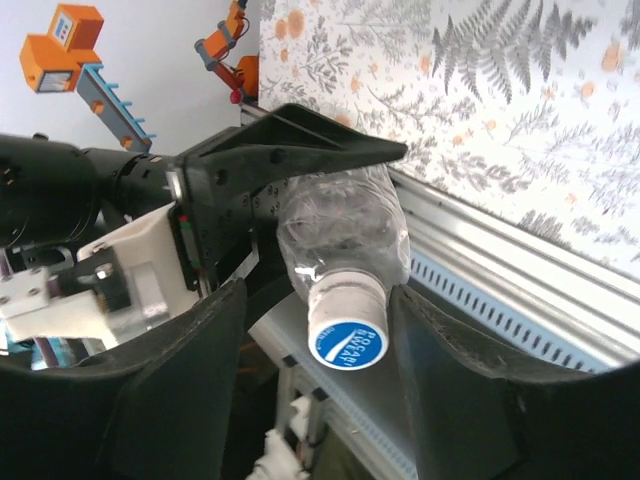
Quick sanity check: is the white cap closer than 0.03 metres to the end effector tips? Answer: yes
